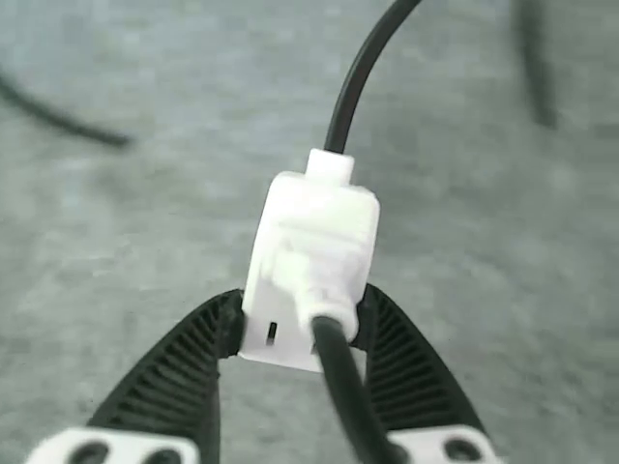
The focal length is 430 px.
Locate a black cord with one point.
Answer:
[364, 69]

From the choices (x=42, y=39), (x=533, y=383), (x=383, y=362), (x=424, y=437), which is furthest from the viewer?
(x=533, y=383)

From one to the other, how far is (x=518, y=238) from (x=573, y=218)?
0.022 meters

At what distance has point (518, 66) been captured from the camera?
158mm

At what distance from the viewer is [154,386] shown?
0.287 feet

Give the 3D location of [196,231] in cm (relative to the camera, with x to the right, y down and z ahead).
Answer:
(-4.9, 0.0, 17.4)

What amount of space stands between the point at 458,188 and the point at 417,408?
0.341 ft

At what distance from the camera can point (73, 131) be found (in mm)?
164

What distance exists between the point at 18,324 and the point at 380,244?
6.13 inches

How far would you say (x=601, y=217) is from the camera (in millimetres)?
172

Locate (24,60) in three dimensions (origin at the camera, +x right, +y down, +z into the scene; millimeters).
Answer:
(-107, -63, 158)

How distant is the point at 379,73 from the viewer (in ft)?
0.523

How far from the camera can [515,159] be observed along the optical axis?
0.167 meters

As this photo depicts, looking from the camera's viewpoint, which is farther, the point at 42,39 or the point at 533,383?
the point at 533,383

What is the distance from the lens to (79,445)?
2.80 inches

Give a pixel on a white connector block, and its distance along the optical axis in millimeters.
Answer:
[309,251], 115 millimeters

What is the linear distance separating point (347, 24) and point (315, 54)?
1.5 centimetres

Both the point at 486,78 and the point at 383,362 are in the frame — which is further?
the point at 486,78

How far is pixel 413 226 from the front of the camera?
0.173 m
